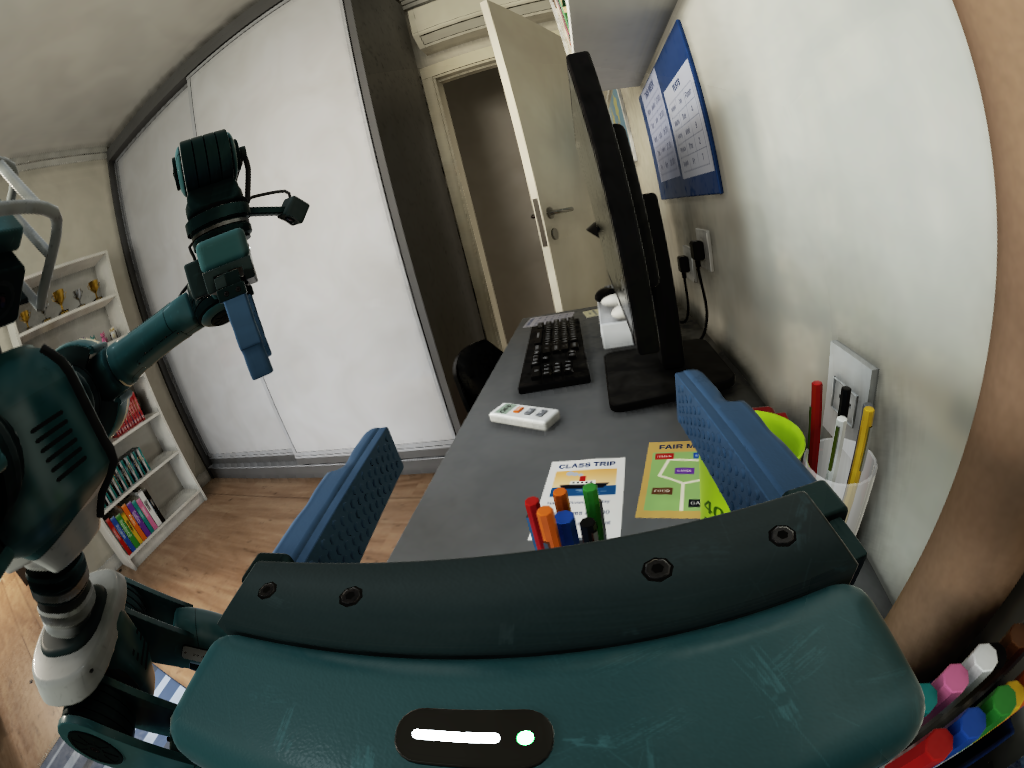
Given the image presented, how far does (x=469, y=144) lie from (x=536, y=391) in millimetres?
2955

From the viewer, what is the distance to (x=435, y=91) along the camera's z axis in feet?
6.181

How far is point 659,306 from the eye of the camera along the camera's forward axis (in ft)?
2.081

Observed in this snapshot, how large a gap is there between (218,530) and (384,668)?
8.738 feet

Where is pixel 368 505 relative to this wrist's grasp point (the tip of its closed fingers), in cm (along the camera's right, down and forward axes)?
(-5.5, 2.6, -2.4)

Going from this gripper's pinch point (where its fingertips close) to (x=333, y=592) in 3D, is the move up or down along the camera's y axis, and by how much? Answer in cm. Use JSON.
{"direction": "down", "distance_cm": 2.2}

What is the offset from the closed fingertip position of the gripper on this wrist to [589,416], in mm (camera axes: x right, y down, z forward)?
(117, 37, 493)

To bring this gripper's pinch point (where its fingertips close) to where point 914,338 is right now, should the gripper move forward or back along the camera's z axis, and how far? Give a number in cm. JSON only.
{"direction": "forward", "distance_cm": 3.9}

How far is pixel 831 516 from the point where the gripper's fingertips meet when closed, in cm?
10.8

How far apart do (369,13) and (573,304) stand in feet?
5.746

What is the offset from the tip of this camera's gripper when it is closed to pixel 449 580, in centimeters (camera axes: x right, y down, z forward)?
(-1.7, 1.7, -9.1)

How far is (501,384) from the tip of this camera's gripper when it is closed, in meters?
0.707

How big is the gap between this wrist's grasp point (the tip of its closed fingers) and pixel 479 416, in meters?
0.592

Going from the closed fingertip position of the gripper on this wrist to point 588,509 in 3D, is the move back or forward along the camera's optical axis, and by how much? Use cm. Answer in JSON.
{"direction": "forward", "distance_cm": 9.0}

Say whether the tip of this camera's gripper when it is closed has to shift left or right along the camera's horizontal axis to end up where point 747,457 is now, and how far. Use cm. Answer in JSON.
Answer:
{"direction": "right", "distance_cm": 5.1}

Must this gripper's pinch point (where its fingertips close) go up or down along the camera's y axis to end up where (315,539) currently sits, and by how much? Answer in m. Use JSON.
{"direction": "down", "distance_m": 0.027}

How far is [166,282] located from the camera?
1980mm

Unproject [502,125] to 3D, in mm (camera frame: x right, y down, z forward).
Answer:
(-76, -2078, 2835)

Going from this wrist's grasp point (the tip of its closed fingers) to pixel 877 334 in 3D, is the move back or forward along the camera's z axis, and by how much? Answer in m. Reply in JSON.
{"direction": "forward", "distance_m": 0.088}

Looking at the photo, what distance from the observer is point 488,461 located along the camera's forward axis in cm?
59.0
